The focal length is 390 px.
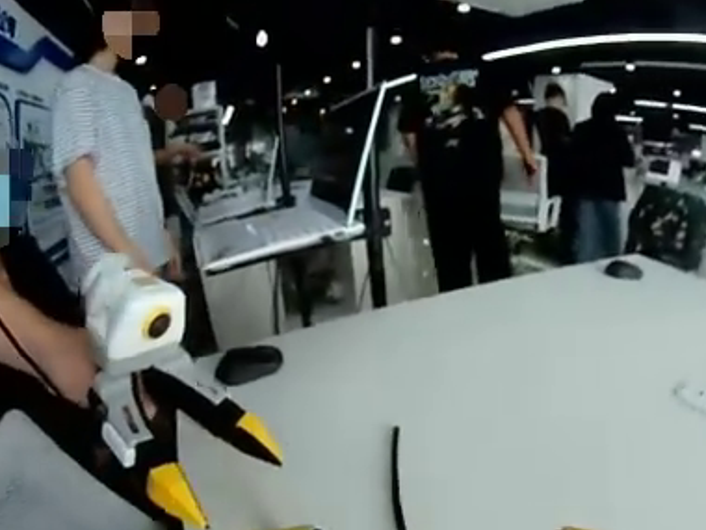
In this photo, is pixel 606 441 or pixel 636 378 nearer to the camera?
pixel 606 441

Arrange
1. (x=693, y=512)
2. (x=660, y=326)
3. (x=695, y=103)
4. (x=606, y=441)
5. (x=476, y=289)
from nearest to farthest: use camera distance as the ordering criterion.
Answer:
(x=693, y=512) → (x=606, y=441) → (x=660, y=326) → (x=476, y=289) → (x=695, y=103)

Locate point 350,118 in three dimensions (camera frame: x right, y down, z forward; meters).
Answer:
(-0.014, -0.280, 0.713)

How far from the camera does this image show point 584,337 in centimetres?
52.4

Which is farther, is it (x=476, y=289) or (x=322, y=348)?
(x=476, y=289)

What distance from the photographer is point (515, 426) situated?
362 millimetres

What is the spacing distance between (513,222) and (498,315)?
2321 millimetres

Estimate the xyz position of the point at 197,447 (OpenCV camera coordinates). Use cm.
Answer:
(-18.2, 19.1, 38.3)

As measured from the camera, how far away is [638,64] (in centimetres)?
322.4

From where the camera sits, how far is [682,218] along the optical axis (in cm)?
187.4

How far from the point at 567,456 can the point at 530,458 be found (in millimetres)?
39

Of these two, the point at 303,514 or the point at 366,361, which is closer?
the point at 303,514

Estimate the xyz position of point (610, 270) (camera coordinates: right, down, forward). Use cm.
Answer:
(59.8, -1.0, 78.6)

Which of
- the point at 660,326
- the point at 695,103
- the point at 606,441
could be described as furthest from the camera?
the point at 695,103

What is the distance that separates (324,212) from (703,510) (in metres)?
0.766

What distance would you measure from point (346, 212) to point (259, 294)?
1.292m

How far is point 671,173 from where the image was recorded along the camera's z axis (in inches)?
108.78

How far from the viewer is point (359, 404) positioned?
0.433 meters

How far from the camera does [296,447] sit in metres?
0.375

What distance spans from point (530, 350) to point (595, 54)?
4.961 meters

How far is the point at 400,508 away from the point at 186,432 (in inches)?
10.74

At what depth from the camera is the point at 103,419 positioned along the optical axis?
22.5 centimetres

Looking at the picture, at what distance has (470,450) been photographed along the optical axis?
338 mm
